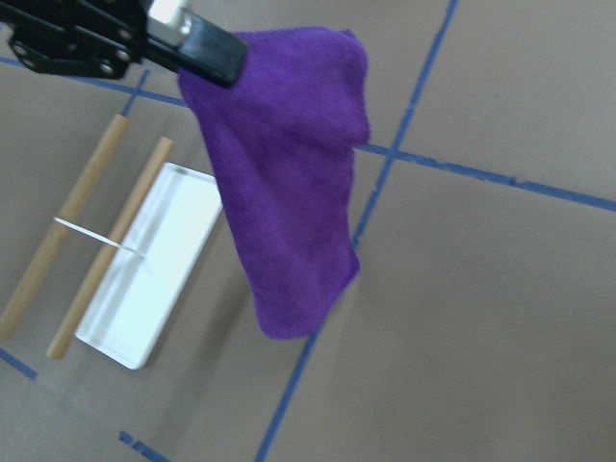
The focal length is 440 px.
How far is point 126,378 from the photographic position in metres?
0.511

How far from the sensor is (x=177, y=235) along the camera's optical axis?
55.1cm

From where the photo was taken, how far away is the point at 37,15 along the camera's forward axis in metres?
0.180

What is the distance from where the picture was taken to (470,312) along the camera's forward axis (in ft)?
1.375

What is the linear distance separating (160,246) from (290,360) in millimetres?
222

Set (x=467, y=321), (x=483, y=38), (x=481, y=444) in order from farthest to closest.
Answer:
1. (x=483, y=38)
2. (x=467, y=321)
3. (x=481, y=444)

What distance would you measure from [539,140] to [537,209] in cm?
7.5

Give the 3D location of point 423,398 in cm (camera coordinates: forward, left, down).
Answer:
(40.8, -10.5, 15.5)

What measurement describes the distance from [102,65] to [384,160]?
0.344 m

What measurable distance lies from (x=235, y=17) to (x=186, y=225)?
317 mm

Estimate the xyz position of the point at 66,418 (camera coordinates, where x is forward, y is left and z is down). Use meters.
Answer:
(0.519, 0.283, 0.221)

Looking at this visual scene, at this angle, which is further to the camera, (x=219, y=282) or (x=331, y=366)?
(x=219, y=282)

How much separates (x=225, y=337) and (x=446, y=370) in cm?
23.2

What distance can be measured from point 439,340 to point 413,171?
17.8 centimetres

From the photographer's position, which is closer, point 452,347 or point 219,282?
point 452,347

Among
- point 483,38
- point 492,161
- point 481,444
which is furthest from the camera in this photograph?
point 483,38

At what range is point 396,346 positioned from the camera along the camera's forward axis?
43.0cm

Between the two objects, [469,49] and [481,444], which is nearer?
[481,444]

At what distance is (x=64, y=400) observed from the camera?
0.527 m

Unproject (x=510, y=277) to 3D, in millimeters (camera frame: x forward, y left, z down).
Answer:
(418, -189, 45)

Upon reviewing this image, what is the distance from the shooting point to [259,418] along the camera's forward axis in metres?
0.450

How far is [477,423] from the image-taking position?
38.9 centimetres

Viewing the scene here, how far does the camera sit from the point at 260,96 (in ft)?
0.681
